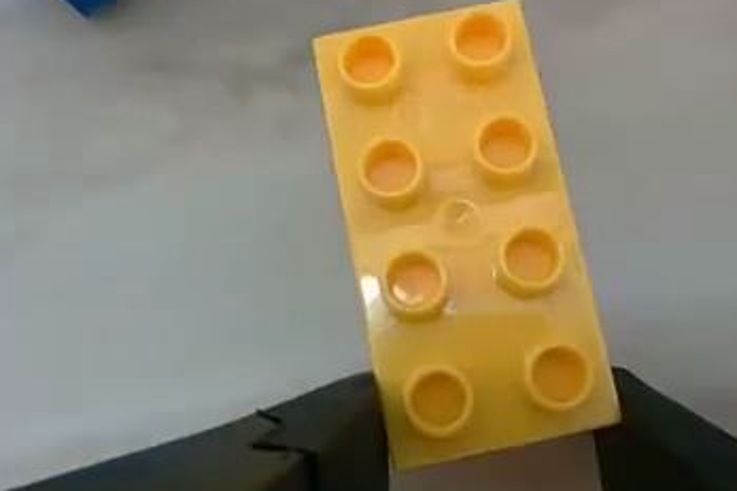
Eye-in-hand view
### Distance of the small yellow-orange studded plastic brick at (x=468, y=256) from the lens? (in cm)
9.2 centimeters.

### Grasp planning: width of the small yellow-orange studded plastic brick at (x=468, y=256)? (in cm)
3.0 centimeters.

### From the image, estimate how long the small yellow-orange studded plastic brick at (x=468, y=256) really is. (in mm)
61 millimeters.

